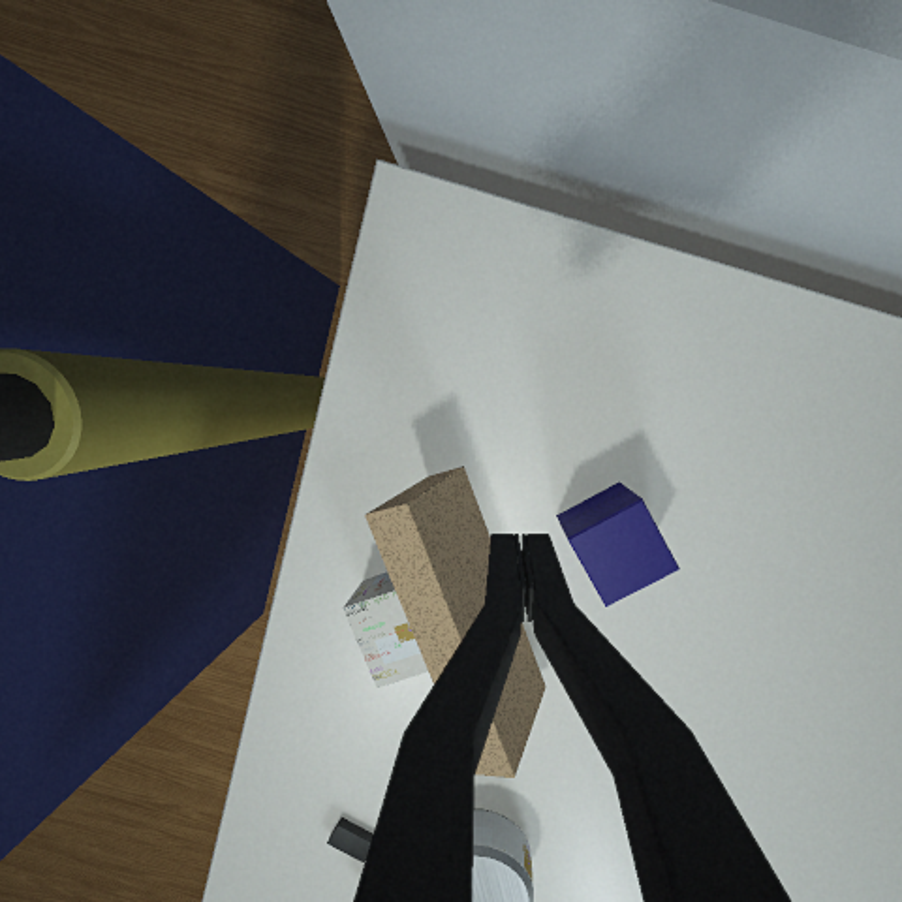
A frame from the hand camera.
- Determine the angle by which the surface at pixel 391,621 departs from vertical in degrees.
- 90 deg
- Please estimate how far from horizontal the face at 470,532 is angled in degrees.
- 68 deg
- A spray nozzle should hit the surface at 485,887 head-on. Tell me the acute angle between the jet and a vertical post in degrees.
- 0 deg
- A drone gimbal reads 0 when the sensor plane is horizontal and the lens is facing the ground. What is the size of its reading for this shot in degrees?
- 10 deg
